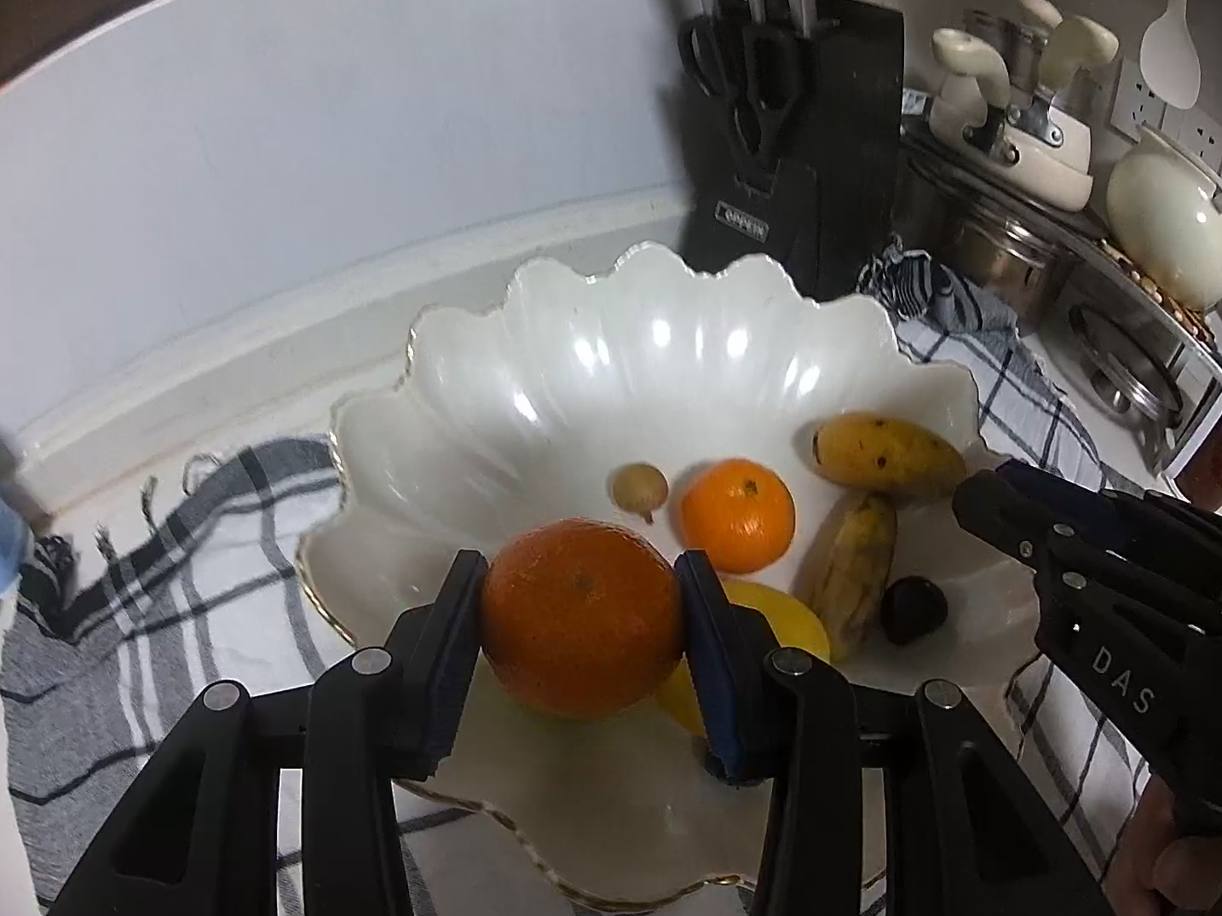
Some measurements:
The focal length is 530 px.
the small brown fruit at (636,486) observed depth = 0.22 m
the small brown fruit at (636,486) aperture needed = 0.03 m
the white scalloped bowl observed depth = 0.27 m
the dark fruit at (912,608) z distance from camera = 0.17 m
